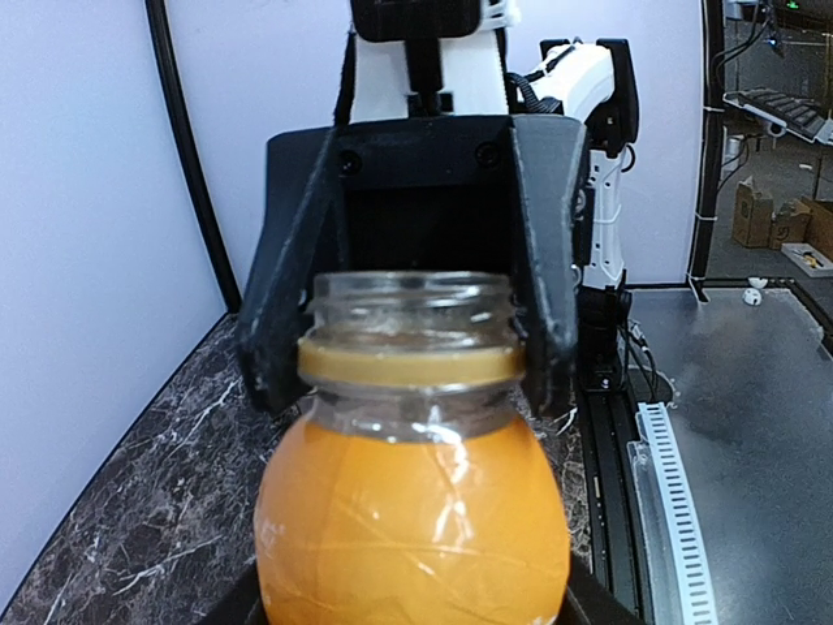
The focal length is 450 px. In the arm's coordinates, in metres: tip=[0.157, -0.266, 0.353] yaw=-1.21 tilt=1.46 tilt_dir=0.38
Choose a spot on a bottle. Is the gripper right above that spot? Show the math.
Bottle: at (409, 508)
Where the gripper would land: (416, 550)
Gap right in the image ≈ 0.004 m
Gap up in the image ≈ -0.017 m (measured in the arm's xy plane; from this camera angle, the point appears above the landing spot)
Image right, in the arm's axes = (cos(yaw), sin(yaw)) = (cos(-1.21), sin(-1.21)) = (0.353, -0.936)
Image up, in the arm's axes = (-sin(yaw), cos(yaw)) = (0.936, 0.353)
Move = gap right × image right + gap up × image up = 0.004 × (0.353, -0.936) + (-0.017) × (0.936, 0.353) = (-0.015, -0.010) m
Target = tip + move = (0.157, -0.266) + (-0.015, -0.010) = (0.142, -0.276) m
Distance to move = √((-0.015)² + (-0.010)²) = 0.018 m
Lined up (within 0.02 m)? 0.018 < 0.02, so yes
